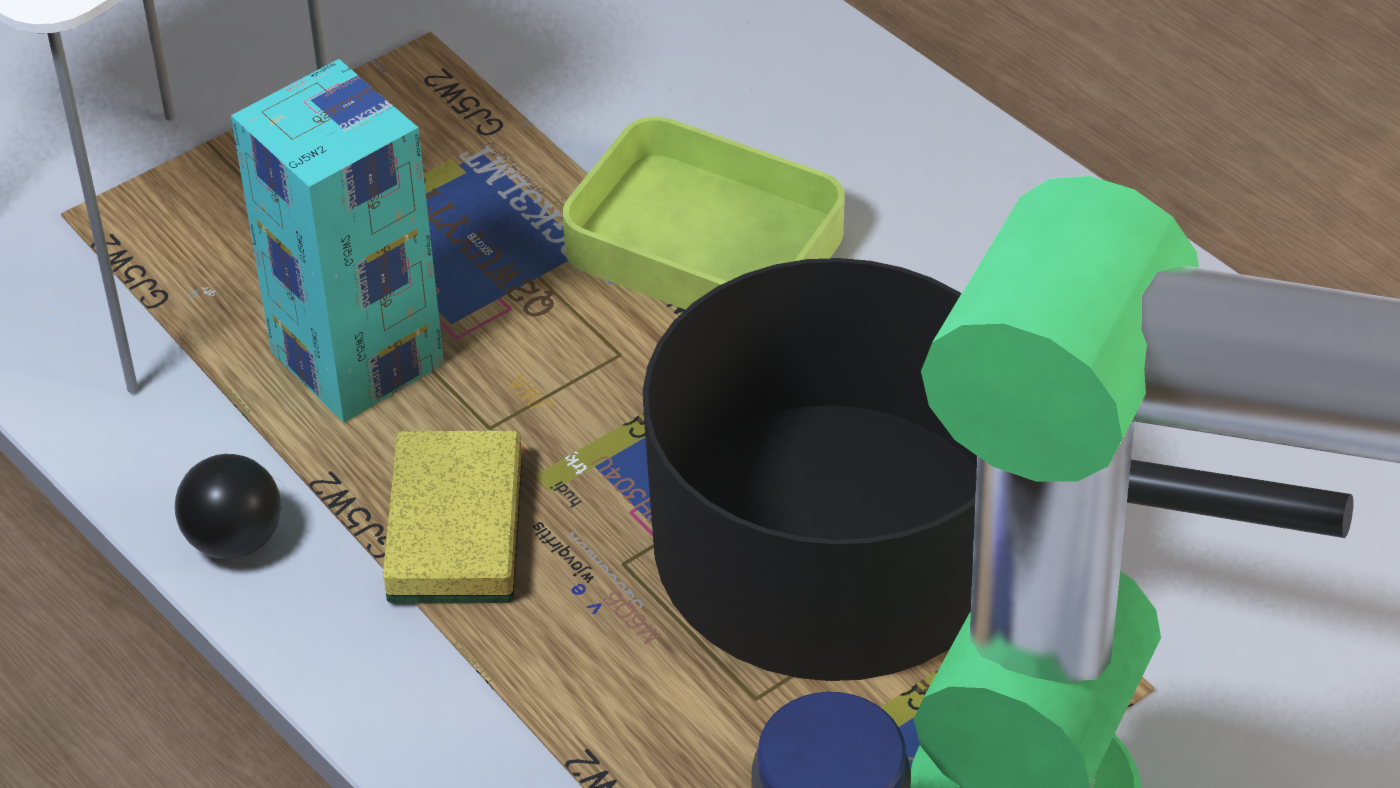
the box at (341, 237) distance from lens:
5.2ft
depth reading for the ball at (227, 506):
5.2ft
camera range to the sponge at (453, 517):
5.3ft
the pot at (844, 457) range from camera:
5.4ft
